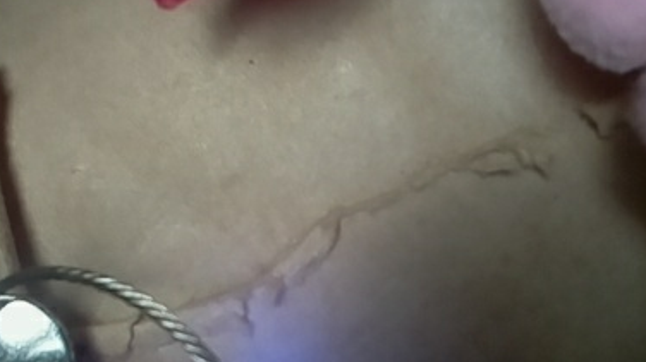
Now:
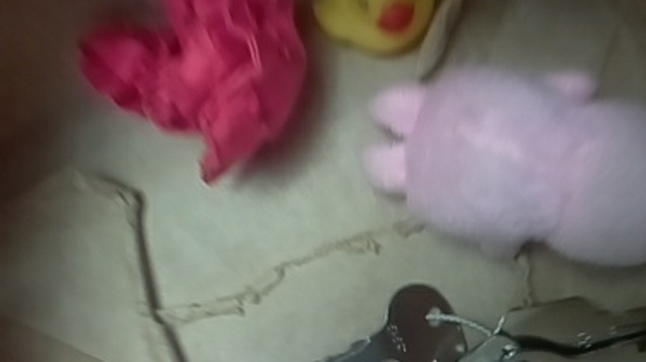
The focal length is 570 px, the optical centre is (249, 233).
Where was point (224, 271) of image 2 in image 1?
[201, 237]
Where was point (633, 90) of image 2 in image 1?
out of view
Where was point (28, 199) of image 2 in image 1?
out of view
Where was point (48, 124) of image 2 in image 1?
out of view
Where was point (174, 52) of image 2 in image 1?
out of view
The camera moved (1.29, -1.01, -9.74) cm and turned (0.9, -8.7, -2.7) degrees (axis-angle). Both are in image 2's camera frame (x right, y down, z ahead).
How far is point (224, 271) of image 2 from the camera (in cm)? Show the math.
Same point in image 1: (201, 237)
Lens distortion: small
Without the rotation = (201, 237) rotated by (-0.9, 8.7, 2.7) degrees = (287, 246)
Shift in x = 287 - 224 = 63 px
Pixels from centre = 287 - 249 = 38 px
Depth = (focal length × move right - pixels from centre × move ahead) / shift = (570 × 1.29 - 38 × (-9.74)) / 63 = (735.3 - (-370.12)) / 63 = 1105.42 / 63 = 17.5 cm
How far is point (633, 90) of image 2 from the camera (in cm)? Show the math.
Same point in image 1: out of view, so can't triangulate
Depth ≈ 14.3 cm
